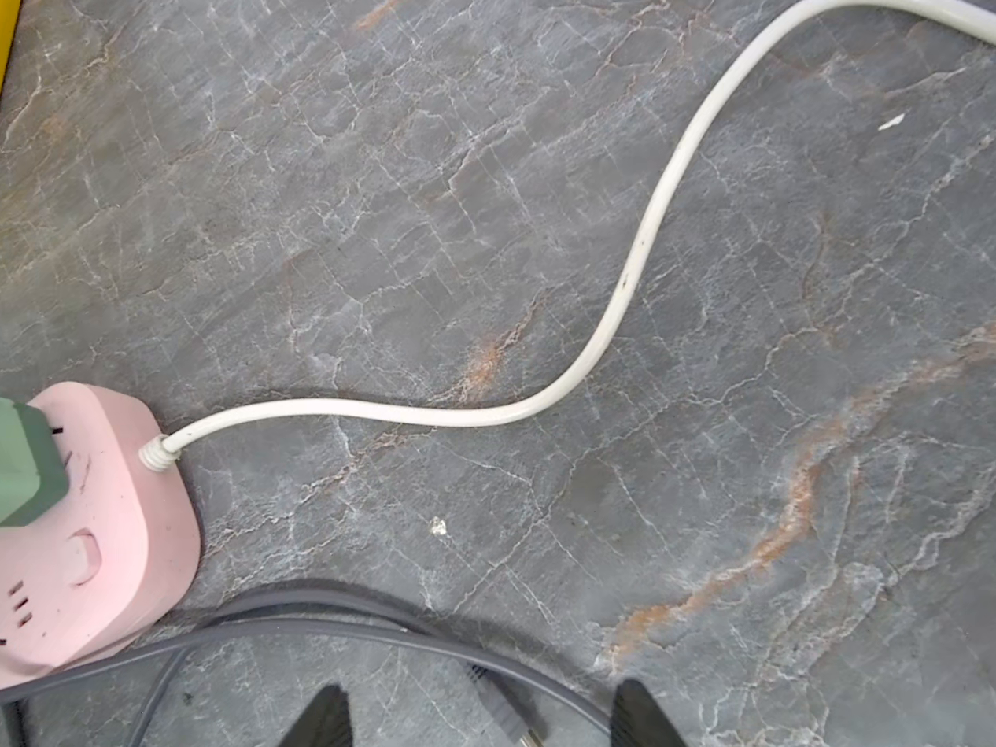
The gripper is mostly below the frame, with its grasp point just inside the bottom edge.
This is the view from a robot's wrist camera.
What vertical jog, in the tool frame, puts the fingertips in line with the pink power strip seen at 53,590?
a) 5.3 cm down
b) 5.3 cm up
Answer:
a)
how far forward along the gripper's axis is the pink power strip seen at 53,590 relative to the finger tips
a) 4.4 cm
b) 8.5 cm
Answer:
b)
